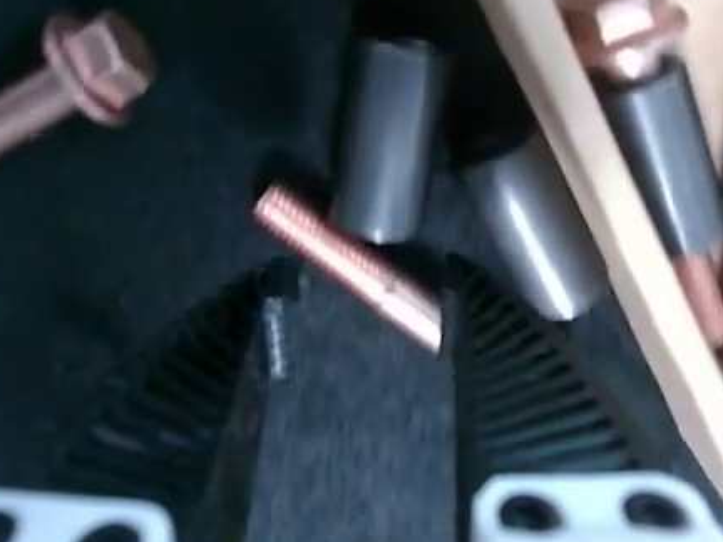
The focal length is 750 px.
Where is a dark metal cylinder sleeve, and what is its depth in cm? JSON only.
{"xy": [397, 76], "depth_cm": 12.5}
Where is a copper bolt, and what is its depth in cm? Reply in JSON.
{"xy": [409, 306], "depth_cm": 15.1}
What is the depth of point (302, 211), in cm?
14.7
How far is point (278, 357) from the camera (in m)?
0.12
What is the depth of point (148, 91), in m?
0.14
